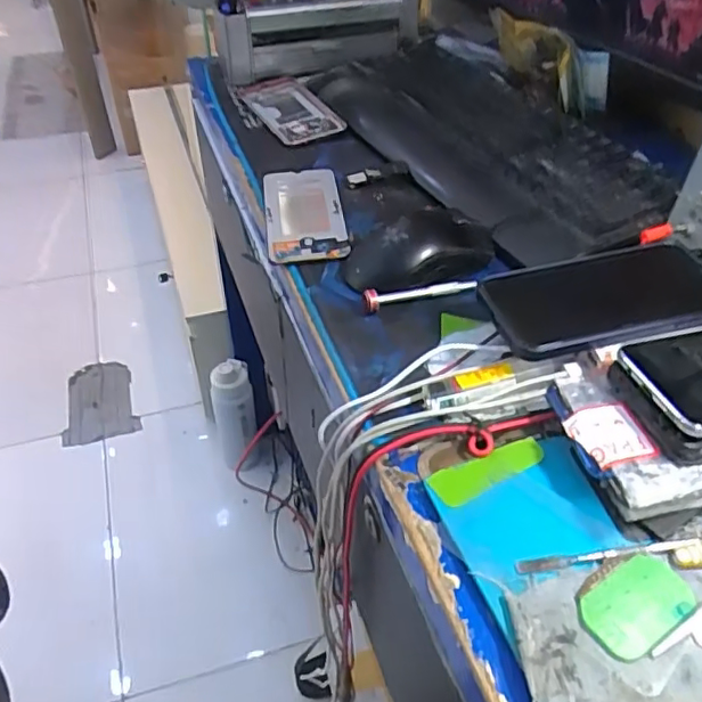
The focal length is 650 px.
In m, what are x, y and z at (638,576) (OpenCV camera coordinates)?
(0.147, 0.115, 0.334)

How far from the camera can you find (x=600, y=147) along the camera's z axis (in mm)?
627

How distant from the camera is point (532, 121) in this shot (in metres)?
0.707

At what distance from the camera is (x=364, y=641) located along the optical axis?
2.766ft

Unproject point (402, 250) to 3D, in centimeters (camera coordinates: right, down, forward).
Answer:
(4.2, -8.1, 52.5)

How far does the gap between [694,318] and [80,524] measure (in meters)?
1.496

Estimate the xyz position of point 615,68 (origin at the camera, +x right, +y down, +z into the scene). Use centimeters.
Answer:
(28.9, -30.8, 71.9)

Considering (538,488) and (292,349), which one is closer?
(538,488)

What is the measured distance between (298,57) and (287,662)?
94.1 cm

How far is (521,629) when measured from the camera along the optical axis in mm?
313

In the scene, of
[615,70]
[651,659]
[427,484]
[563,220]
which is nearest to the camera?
[651,659]

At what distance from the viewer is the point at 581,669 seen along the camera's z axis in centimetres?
30.3

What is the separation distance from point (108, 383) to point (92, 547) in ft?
1.318

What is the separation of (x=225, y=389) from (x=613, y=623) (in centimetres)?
100.3

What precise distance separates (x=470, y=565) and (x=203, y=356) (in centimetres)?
112.4

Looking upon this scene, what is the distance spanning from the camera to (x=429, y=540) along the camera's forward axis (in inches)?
14.25

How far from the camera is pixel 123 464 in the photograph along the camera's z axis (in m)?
1.535

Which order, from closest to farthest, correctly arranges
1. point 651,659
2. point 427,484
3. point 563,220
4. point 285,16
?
point 651,659 < point 427,484 < point 563,220 < point 285,16

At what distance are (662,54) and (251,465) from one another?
110.3 cm

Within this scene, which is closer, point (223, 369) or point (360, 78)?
point (360, 78)

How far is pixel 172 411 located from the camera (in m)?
1.540

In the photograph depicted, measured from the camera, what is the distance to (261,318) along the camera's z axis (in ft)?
3.871
